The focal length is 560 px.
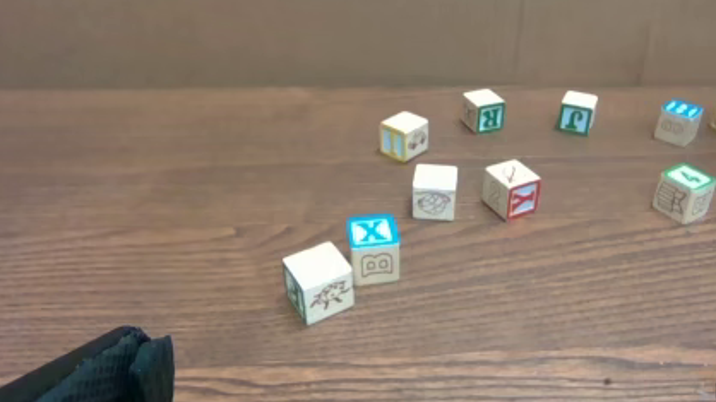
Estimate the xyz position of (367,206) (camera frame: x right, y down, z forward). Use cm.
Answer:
(0.8, 0.3, 42.0)

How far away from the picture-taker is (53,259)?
386 millimetres

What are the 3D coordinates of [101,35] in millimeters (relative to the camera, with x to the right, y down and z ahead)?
(-274, -180, 624)

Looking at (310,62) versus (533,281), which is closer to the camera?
(533,281)

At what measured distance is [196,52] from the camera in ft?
2.05

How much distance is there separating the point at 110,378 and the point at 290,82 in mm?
568

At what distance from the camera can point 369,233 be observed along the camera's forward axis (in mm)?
344

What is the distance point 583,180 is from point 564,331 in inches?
6.68

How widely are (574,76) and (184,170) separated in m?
0.42

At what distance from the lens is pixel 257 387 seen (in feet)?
0.96

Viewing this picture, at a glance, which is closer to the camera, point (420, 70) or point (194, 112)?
point (194, 112)

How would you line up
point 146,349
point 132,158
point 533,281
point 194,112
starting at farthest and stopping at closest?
point 194,112 → point 132,158 → point 533,281 → point 146,349

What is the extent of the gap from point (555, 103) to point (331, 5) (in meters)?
0.26

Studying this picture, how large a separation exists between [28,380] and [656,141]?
525 millimetres

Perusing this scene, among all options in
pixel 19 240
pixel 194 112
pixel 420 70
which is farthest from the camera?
pixel 420 70

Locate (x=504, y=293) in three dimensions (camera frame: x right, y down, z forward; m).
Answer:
(0.090, 0.057, 0.338)

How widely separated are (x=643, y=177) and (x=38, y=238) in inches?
17.94

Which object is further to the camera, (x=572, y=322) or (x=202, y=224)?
(x=202, y=224)

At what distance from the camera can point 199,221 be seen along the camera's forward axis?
41.5cm

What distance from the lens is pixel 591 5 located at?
1.817ft

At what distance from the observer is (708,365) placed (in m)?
0.28

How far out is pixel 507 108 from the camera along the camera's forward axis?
556mm

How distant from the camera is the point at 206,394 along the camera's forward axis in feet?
0.96
